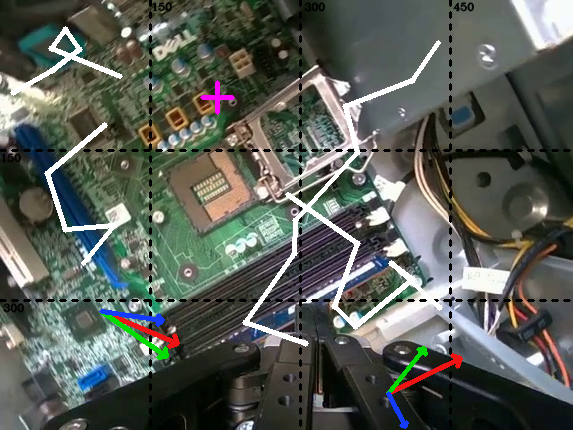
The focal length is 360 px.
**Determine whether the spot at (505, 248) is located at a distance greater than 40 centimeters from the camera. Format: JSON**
{"result": false}

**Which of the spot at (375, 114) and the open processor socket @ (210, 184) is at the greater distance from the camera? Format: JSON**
{"result": "open processor socket @ (210, 184)"}

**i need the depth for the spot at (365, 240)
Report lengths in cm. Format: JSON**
{"result_cm": 21.0}

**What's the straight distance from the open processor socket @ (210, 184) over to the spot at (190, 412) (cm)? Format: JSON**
{"result_cm": 14.2}

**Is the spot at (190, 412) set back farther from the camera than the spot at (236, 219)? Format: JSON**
{"result": false}

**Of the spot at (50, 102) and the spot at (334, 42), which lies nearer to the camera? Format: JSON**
{"result": "spot at (334, 42)"}

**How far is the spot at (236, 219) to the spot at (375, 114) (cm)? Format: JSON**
{"result_cm": 9.9}

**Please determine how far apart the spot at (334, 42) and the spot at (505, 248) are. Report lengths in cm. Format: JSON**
{"result_cm": 15.4}

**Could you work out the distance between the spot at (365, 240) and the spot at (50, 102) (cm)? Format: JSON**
{"result_cm": 20.5}

